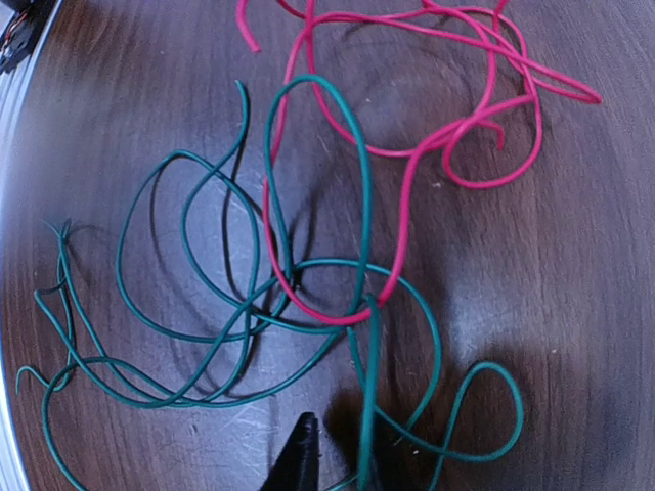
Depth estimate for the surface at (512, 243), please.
about 9.5 centimeters
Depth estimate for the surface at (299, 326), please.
about 10.6 centimeters
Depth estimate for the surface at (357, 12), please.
about 12.0 centimeters
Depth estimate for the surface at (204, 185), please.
about 12.2 centimeters
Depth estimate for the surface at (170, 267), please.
about 12.0 centimeters
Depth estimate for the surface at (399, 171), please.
about 10.7 centimeters
